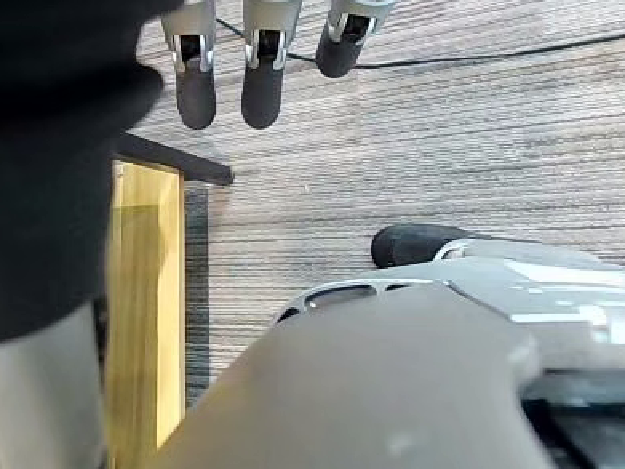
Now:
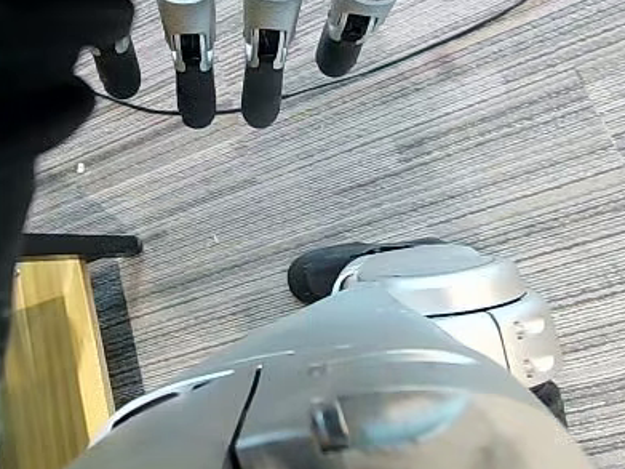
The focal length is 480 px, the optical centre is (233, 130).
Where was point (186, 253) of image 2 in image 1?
[274, 195]
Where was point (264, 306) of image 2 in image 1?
[340, 264]
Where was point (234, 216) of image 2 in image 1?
[330, 171]
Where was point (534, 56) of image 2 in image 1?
out of view
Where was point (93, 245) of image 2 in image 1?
[191, 165]
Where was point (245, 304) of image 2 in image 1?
[322, 258]
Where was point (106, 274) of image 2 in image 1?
[194, 196]
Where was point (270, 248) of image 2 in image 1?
[360, 211]
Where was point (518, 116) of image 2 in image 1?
out of view
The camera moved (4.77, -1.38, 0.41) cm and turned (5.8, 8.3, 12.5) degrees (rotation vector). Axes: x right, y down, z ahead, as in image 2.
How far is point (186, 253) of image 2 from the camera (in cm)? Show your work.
In image 1: (274, 195)
Lens distortion: small
Without the rotation = (274, 195) rotated by (-5.8, -8.3, -12.5) degrees = (224, 242)
Parallax in x = 224 - 186 = 38 px
Pixels from centre = 224 - 233 = -9 px
Depth = (focal length × move right - pixels from centre × move ahead) / parallax = (480 × 4.77 - (-9) × 0.41) / 38 = (2289.6 - (-3.69)) / 38 = 2293.29 / 38 = 60.3 cm
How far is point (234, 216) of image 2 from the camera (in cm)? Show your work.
In image 1: (330, 171)
Lens distortion: small
Without the rotation = (330, 171) rotated by (-5.8, -8.3, -12.5) degrees = (272, 205)
Parallax in x = 272 - 234 = 38 px
Pixels from centre = 272 - 233 = 39 px
Depth = (focal length × move right - pixels from centre × move ahead) / parallax = (480 × 4.77 - 39 × 0.41) / 38 = (2289.6 - 15.99) / 38 = 2273.61 / 38 = 59.8 cm
